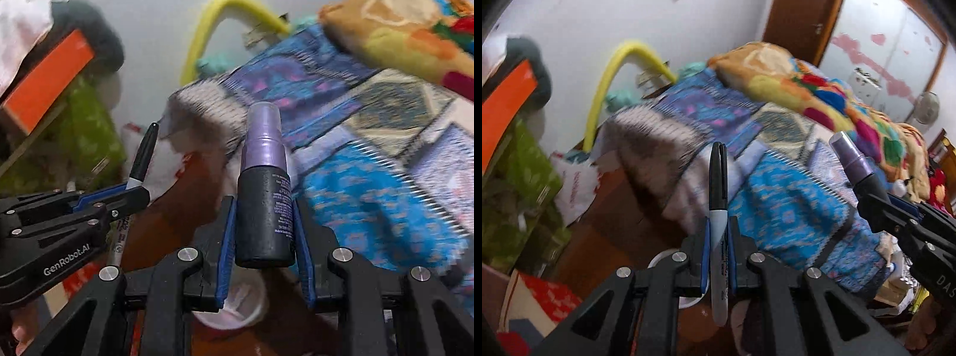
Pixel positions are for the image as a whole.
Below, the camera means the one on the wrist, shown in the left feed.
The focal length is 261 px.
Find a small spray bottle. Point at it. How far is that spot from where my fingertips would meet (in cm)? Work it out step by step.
Where the fingertips would meet: at (262, 213), depth ≈ 12.9 cm
Small spray bottle: at (264, 199), depth ≈ 11.1 cm
Forward = object depth - fingertip depth = 11.1 - 12.9 = -1.8 cm
Right of the fingertips ≈ 0.1 cm
Down from the fingertips ≈ -1.1 cm
Straight-line distance = √(forward² + right² + down²) = √((-1.8)² + 0.1² + (-1.1)²) = 2.1 cm
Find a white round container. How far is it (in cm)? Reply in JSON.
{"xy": [235, 304], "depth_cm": 64.1}
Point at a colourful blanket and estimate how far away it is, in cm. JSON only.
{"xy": [457, 40], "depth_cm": 53.1}
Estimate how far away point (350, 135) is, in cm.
42.7
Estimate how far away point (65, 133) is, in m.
0.535
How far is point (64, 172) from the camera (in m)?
0.594
